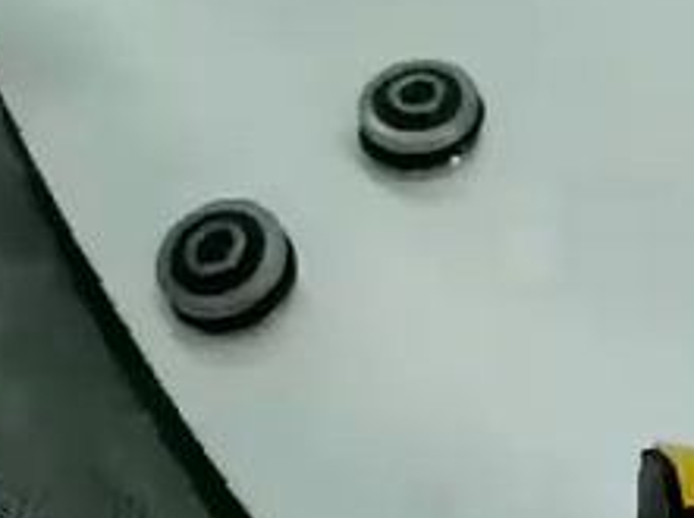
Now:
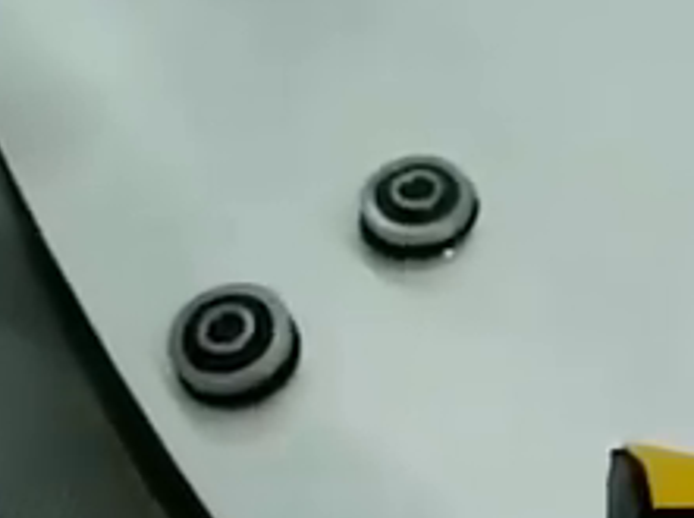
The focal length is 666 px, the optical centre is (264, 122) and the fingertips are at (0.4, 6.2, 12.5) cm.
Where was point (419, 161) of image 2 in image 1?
[420, 65]
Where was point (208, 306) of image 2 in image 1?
[197, 224]
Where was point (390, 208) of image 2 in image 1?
[390, 114]
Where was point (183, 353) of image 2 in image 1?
[172, 275]
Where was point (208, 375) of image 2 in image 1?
[199, 297]
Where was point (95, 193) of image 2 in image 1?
[88, 116]
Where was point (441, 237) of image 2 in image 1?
[445, 143]
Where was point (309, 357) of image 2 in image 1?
[305, 275]
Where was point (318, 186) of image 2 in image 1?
[315, 95]
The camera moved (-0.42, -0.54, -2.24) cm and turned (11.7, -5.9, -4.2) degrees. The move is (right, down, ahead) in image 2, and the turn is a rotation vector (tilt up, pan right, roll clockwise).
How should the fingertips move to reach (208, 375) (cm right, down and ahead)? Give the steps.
Match in image 1: (199, 297)
Lens distortion: too large to triangulate
Estimated depth: about 20.1 cm
Right of the camera: about -1.8 cm
Down from the camera: about 8.1 cm
From the fingertips = (right, down, depth) - fingertips = (-1.8, 8.1, 20.1) - (0.4, 6.2, 12.5) = (-2.2, 1.9, 7.6) cm
If I closed now, would that point be between the fingertips? no
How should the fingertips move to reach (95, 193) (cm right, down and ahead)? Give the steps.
Match in image 1: (88, 116)
Lens distortion: too large to triangulate
Estimated depth: about 30.2 cm
Right of the camera: about -7.8 cm
Down from the camera: about 3.3 cm
From the fingertips = (right, down, depth) - fingertips = (-7.8, 3.3, 30.2) - (0.4, 6.2, 12.5) = (-8.2, -2.9, 17.7) cm
If I closed now, would that point be between the fingertips? no
